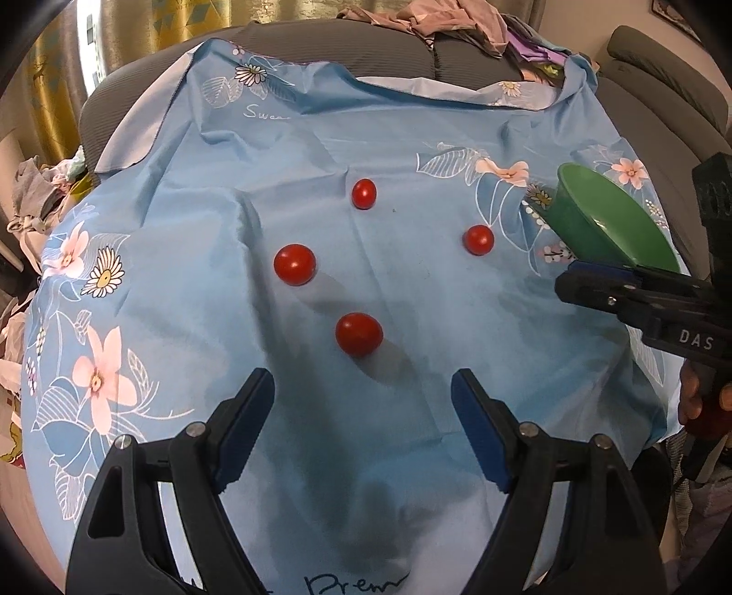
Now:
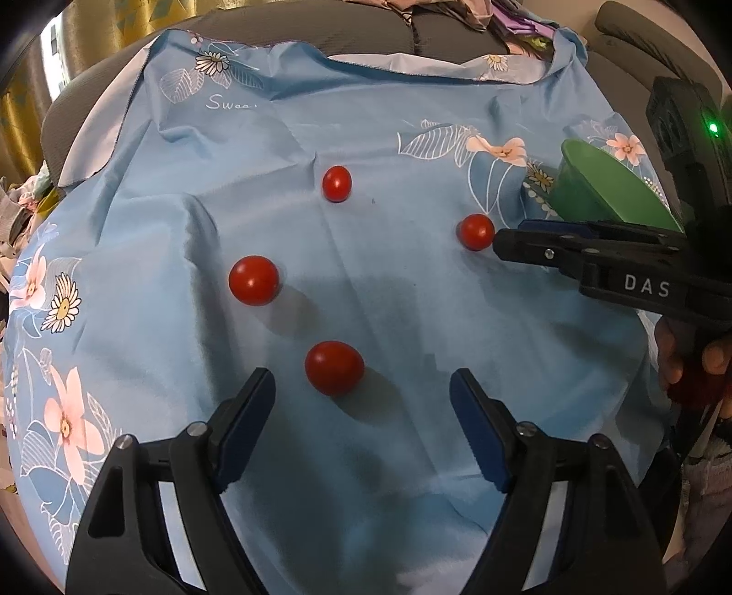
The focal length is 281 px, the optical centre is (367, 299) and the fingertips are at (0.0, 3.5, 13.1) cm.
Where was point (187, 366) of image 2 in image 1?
[235, 326]
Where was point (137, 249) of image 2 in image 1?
[186, 231]
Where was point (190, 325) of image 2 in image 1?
[241, 293]
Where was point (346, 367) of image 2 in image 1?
[368, 334]
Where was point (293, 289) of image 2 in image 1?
[326, 275]
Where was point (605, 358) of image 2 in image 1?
[588, 347]
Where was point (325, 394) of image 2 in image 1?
[349, 355]
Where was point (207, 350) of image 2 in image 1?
[256, 312]
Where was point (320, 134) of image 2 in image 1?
[351, 149]
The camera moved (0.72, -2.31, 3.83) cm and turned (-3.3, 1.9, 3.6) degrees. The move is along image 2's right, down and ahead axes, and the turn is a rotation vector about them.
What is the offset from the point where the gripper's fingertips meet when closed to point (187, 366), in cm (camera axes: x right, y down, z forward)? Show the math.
Same point in image 1: (235, 326)
Lens distortion: too large to triangulate
Estimated depth ≈ 12.2 cm
Right of the camera ≈ -9.4 cm
Down from the camera ≈ 3.5 cm
From the fingertips = (right, down, depth) − fingertips = (-9.4, 3.5, 12.2) − (0.0, 3.5, 13.1) = (-9.4, 0.0, -0.9) cm
Between the fingers? no
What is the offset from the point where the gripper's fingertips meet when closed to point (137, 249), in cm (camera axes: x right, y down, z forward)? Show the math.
Same point in image 1: (186, 231)
Lens distortion: too large to triangulate
Estimated depth ≈ 16.6 cm
Right of the camera ≈ -18.3 cm
Down from the camera ≈ -3.9 cm
From the fingertips = (right, down, depth) − fingertips = (-18.3, -3.9, 16.6) − (0.0, 3.5, 13.1) = (-18.3, -7.4, 3.5) cm
Between the fingers? no
